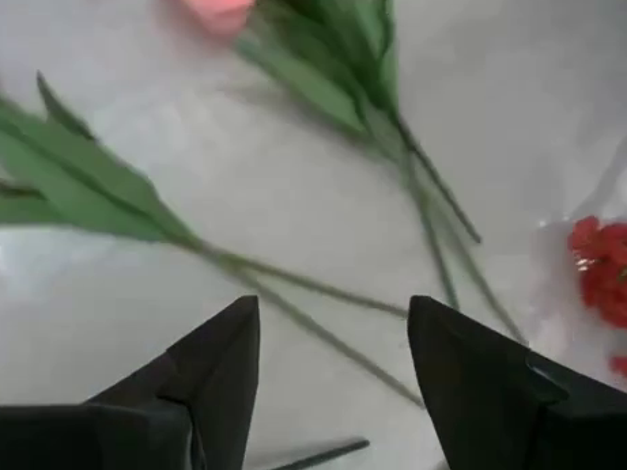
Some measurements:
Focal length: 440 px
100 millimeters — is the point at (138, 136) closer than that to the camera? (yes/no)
No.
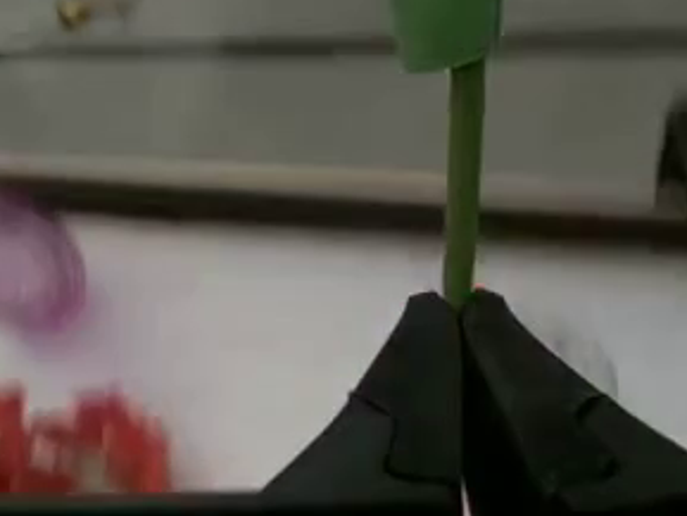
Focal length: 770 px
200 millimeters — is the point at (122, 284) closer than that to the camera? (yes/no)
No.
